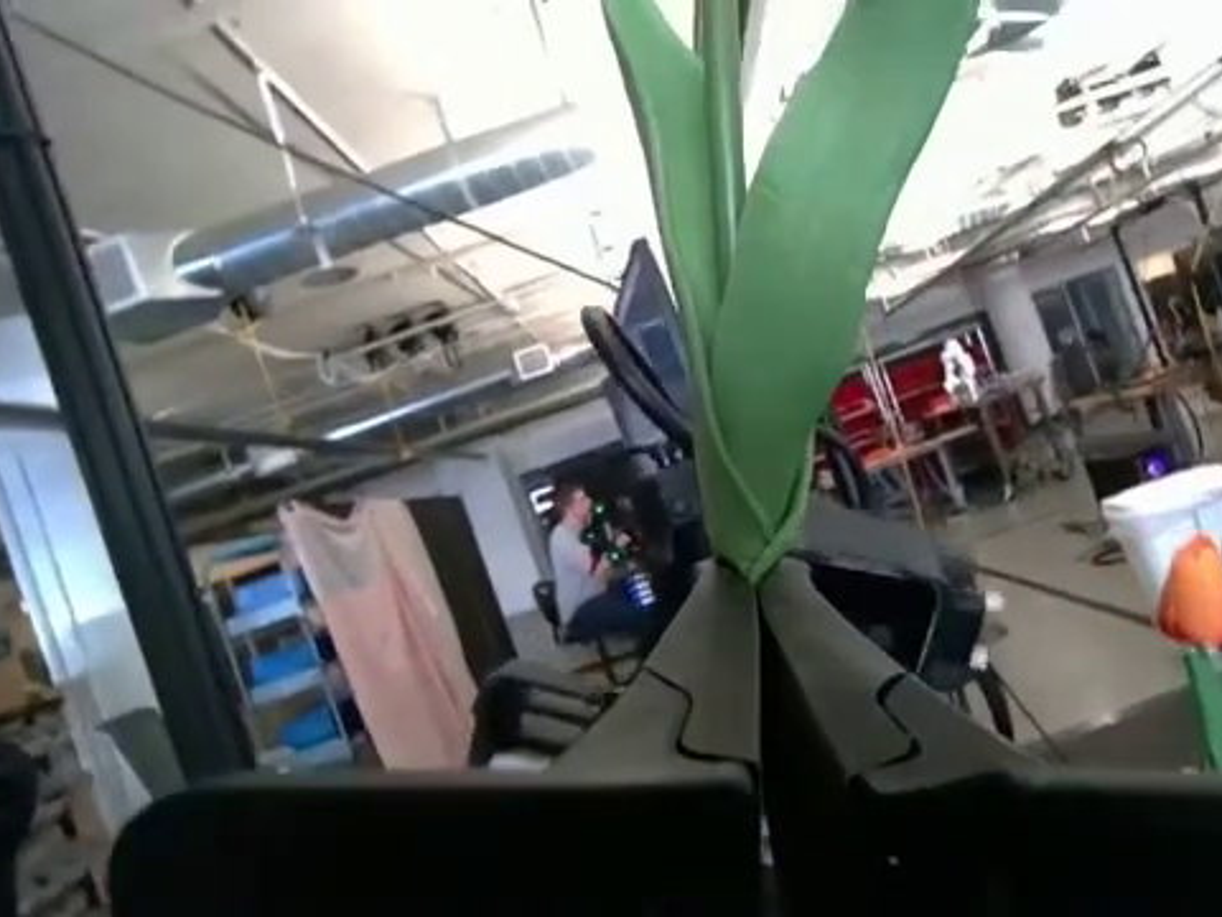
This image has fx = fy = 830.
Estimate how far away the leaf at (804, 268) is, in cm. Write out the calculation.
Real size ≈ 1.6 cm
Edges: (737, 245), (864, 290)
Apparent size = √((864 - 737)² + (290 - 245)²) = 135 px
Distance from the camera = focal length × real size / apparent size = 830 × 1.6 / 135 = 9.8 cm
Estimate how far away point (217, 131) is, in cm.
312.9
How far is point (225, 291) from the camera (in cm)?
336.9
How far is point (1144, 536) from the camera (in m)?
3.011
